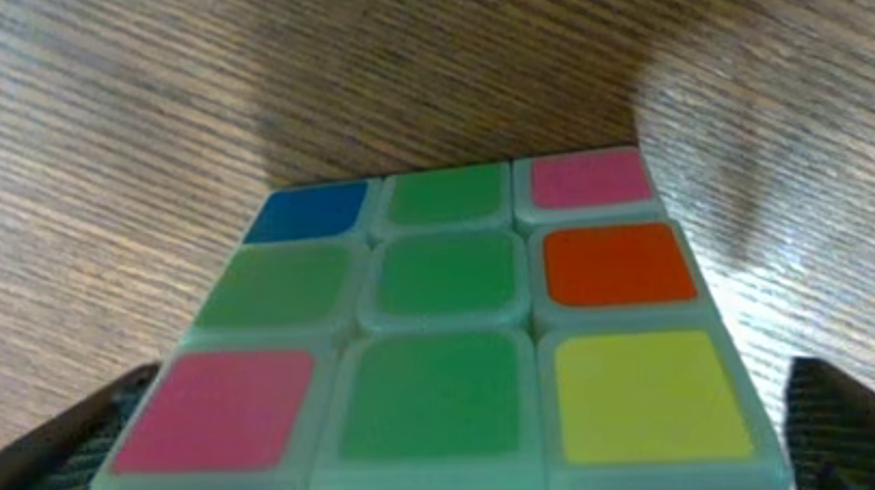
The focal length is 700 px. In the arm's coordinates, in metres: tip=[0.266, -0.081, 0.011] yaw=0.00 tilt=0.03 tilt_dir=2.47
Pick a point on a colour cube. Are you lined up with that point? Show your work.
Colour cube: pixel (450, 288)
Going straight down, the gripper lands at: (463, 303)
Gap right in the image ≈ -0.001 m
Gap up in the image ≈ 0.025 m
Image right, in the arm's axes = (cos(yaw), sin(yaw)) = (cos(0.00), sin(0.00)) = (1.000, 0.000)
Image up, in the arm's axes = (-sin(yaw), cos(yaw)) = (0.000, 1.000)
Move = gap right × image right + gap up × image up = -0.001 × (1.000, 0.000) + 0.025 × (0.000, 1.000) = (-0.001, 0.025) m
Target = tip + move = (0.266, -0.081) + (-0.001, 0.025) = (0.265, -0.056) m
Distance to move = √((-0.001)² + 0.025²) = 0.025 m
Lined up (within 0.02 m)? 0.025 ≥ 0.02, so no
